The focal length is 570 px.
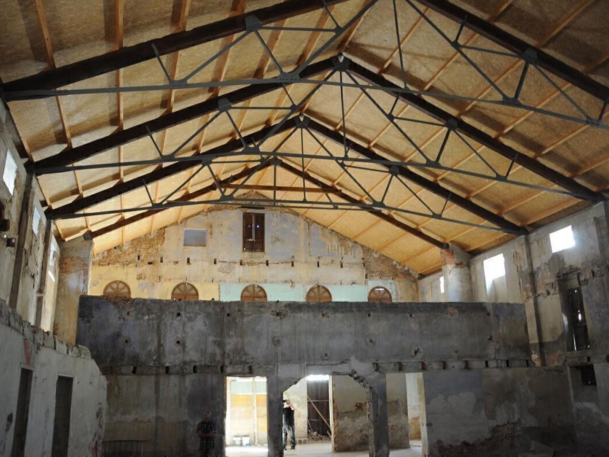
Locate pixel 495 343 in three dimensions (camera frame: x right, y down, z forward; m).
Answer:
(6.29, 3.81, 18.81)

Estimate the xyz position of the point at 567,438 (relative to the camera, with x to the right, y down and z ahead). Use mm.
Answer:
(8256, 6570, 17859)

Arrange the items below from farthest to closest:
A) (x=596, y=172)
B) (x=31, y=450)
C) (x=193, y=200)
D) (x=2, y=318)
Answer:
(x=193, y=200)
(x=596, y=172)
(x=31, y=450)
(x=2, y=318)

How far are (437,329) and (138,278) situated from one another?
12.7 meters

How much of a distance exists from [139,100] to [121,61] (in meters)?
2.37

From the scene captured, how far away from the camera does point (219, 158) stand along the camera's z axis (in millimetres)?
20719

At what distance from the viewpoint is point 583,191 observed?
1716cm

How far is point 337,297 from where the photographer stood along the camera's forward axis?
85.3ft

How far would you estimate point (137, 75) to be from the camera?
12.7m

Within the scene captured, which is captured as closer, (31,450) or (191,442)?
(31,450)

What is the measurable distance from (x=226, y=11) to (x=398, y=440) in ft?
56.4

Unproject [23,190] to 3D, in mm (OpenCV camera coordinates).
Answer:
(-6781, -923, 13727)

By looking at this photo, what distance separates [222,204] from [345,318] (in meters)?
9.94

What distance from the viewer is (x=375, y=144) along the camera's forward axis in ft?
66.2

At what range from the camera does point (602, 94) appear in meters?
13.6

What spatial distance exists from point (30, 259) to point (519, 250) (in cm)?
1602

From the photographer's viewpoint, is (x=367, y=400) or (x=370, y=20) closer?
(x=370, y=20)

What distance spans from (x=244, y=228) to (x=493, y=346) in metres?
12.1

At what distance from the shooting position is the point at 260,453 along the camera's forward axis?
20.0 metres

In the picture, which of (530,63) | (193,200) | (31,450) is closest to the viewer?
(31,450)

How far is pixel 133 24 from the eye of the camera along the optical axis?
436 inches

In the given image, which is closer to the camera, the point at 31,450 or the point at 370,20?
the point at 31,450

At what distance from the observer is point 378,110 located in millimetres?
17984
